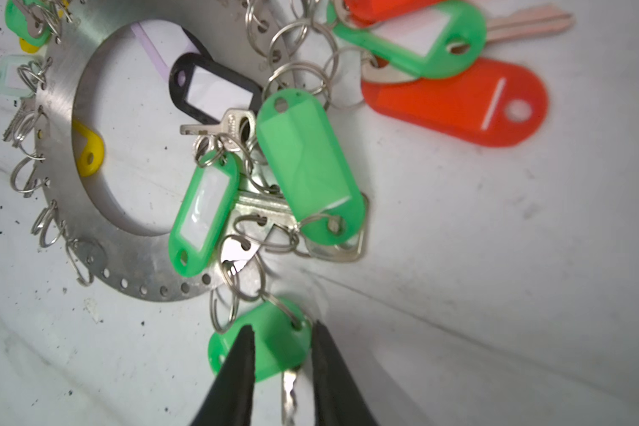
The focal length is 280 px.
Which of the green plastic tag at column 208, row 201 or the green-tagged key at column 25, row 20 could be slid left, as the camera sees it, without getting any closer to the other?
the green-tagged key

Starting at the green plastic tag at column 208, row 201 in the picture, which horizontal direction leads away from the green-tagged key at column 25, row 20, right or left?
right

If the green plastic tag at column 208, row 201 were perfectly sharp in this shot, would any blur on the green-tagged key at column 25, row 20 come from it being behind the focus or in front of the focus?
behind the focus

